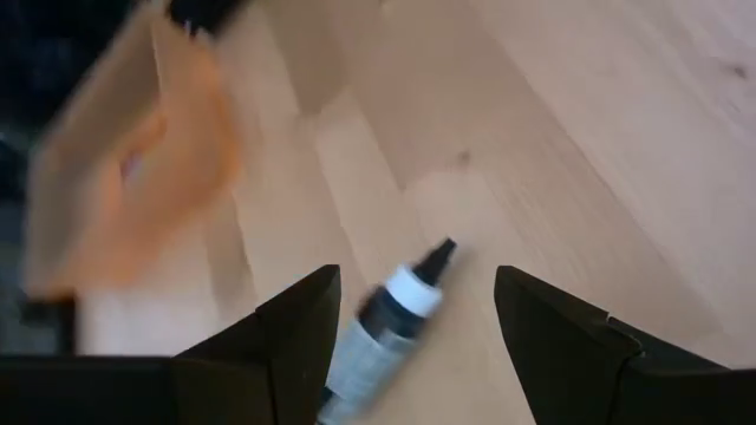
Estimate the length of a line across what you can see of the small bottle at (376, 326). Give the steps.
Real span ~ 3.3 cm
Opposite edges: (358, 314), (411, 349)
Span in the image = sqrt((411 - 358)**2 + (349 - 314)**2) = 64 px
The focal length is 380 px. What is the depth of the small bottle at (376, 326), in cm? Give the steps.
Distance from the camera = focal length * real span / span in the image = 380 * 3.3 / 64 = 19.6 cm
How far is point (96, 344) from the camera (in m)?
0.414
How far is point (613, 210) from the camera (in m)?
0.175
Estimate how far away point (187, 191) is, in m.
0.340
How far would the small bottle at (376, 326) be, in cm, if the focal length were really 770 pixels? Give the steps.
Distance from the camera = focal length * real span / span in the image = 770 * 3.3 / 64 = 39.7 cm
